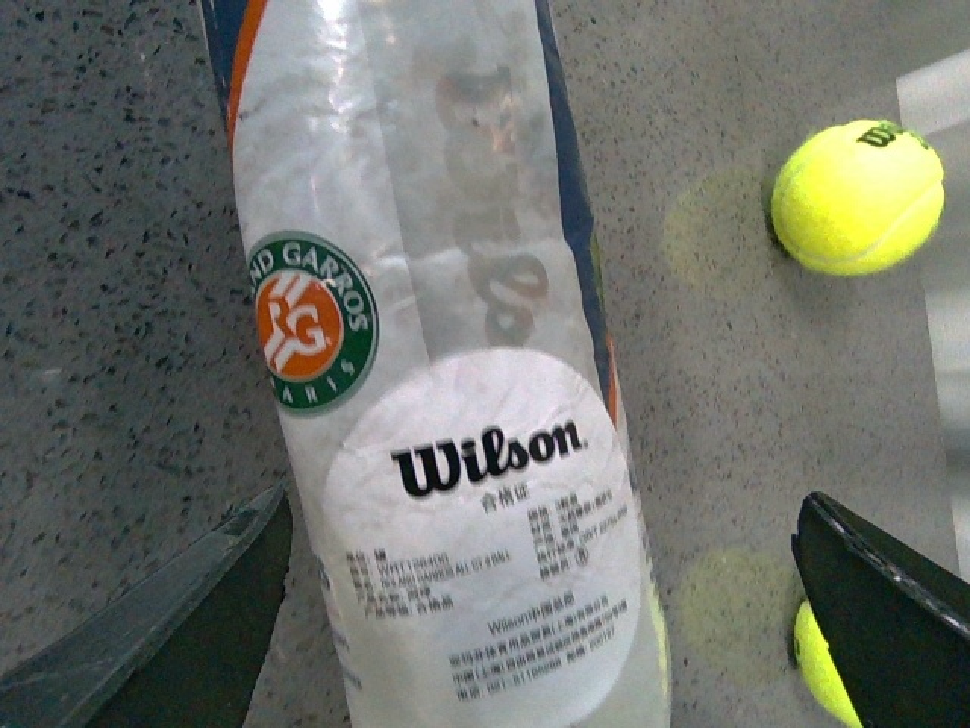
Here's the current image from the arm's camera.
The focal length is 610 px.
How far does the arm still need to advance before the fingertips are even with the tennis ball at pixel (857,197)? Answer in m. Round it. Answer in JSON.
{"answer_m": 0.17}
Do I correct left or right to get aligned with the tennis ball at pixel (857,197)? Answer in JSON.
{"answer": "right"}
